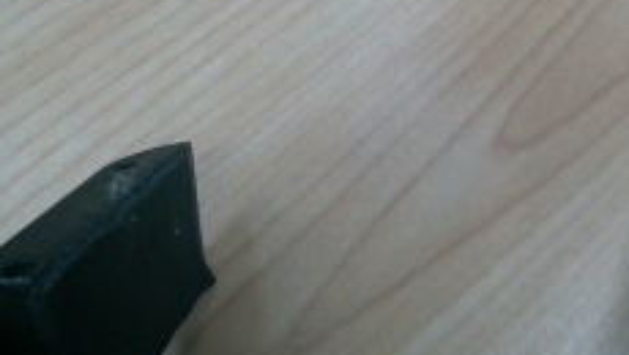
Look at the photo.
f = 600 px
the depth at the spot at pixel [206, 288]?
Roughly 10.2 centimeters from the viewpoint.
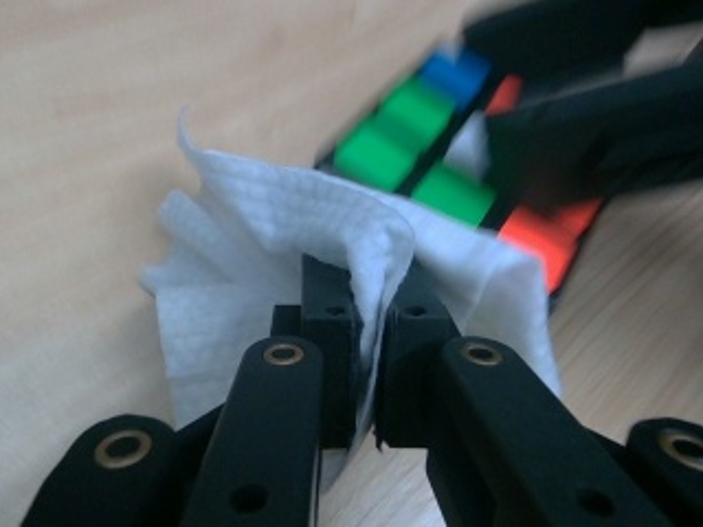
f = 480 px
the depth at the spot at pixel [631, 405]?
Roughly 15.3 centimeters from the viewpoint.
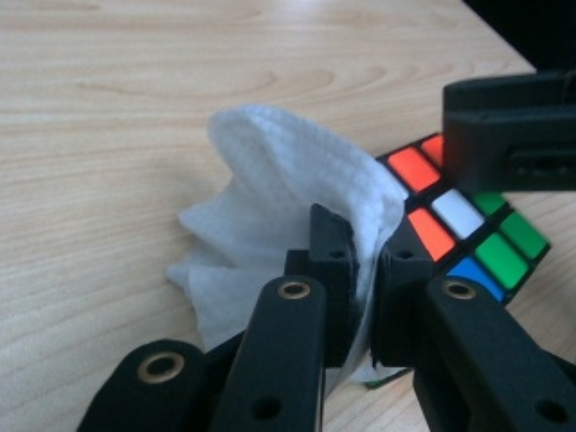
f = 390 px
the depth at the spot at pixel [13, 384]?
Roughly 10.6 centimeters from the viewpoint.
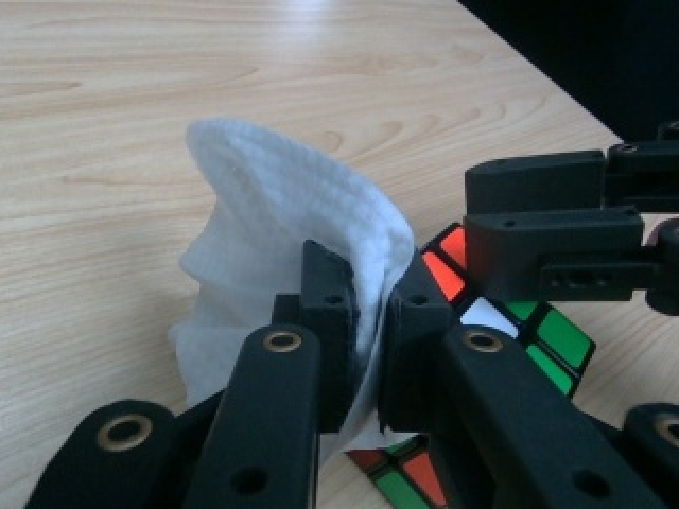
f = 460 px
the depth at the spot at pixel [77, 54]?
Roughly 21.7 centimeters from the viewpoint.
